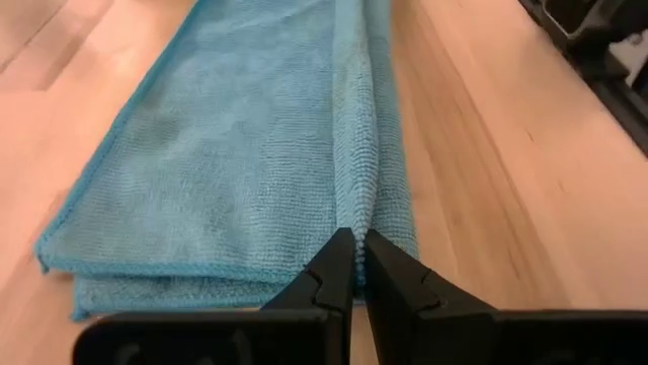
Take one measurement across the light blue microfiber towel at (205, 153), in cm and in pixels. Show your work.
Physical size ≈ 14.8 cm
Endpoints: (88, 163), (400, 138)
Size in the image = √((400 - 88)² + (163 - 138)²) = 313 px
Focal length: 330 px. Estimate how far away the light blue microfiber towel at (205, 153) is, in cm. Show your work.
Depth = focal length × physical size / size in the image = 330 × 14.8 / 313 = 15.6 cm
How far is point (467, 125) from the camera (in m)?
0.164
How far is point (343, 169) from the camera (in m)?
0.127
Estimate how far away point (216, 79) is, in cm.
18.8
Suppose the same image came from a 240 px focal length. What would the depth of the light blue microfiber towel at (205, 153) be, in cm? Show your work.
Depth = focal length × physical size / size in the image = 240 × 14.8 / 313 = 11.3 cm
